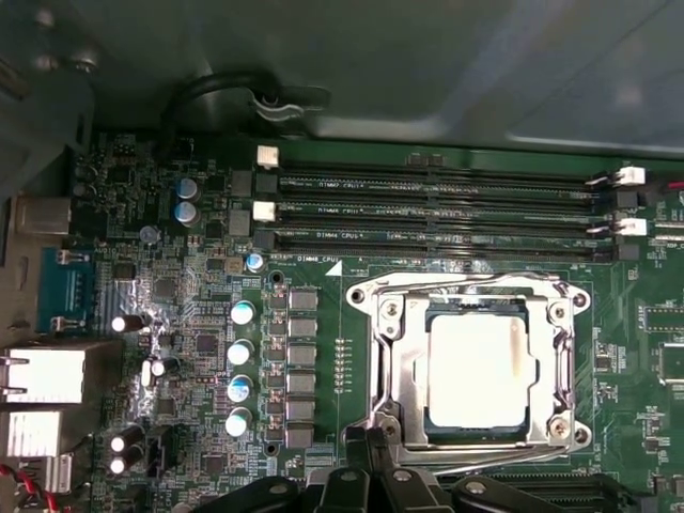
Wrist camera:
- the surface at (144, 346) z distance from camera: 16.1 cm
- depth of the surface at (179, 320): 16.3 cm
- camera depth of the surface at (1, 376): 12.9 cm
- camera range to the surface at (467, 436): 16.6 cm
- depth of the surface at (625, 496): 15.9 cm
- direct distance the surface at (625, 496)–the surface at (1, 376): 22.2 cm
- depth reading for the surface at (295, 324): 16.0 cm
